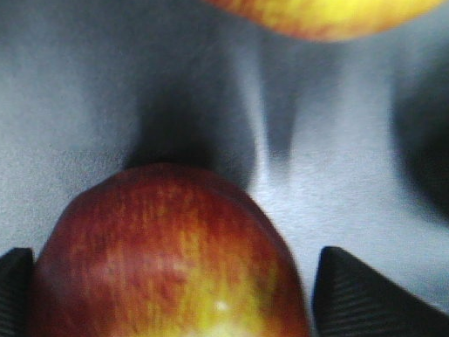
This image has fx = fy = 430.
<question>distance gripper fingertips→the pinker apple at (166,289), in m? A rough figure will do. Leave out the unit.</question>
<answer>0.03</answer>
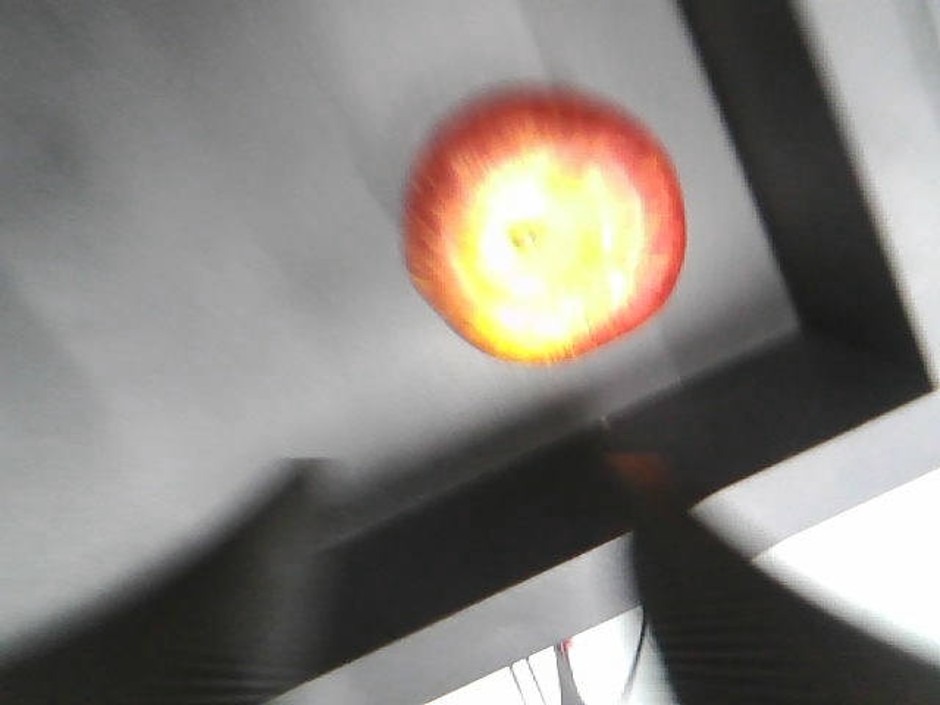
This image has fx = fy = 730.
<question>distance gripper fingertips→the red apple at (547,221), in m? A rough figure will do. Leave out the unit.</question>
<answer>0.07</answer>
